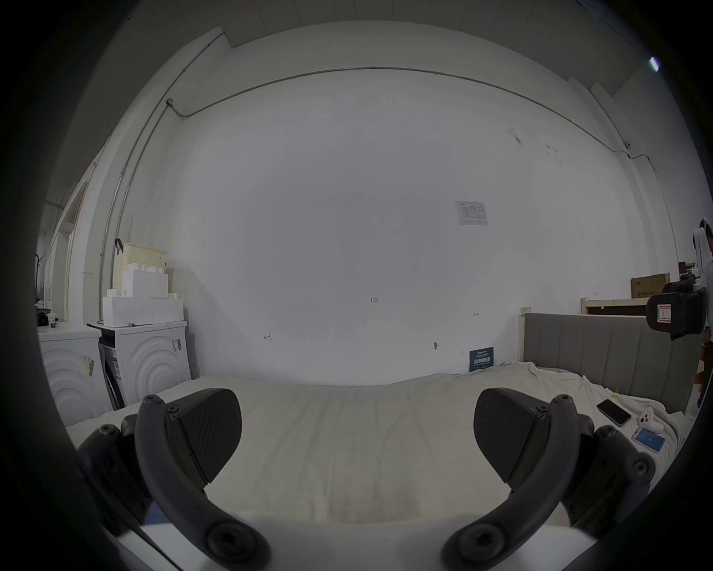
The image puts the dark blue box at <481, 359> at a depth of 109.7 centimetres.
